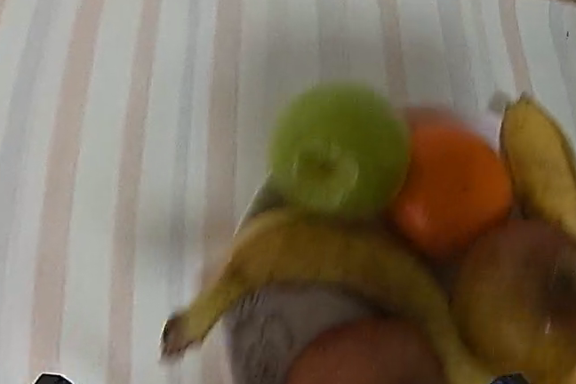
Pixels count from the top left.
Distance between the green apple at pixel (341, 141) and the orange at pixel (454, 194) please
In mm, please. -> 60 mm
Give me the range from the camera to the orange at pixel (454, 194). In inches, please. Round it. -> 8 in
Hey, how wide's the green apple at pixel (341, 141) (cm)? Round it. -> 5 cm
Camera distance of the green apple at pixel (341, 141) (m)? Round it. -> 0.18 m
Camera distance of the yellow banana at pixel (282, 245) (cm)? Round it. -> 20 cm
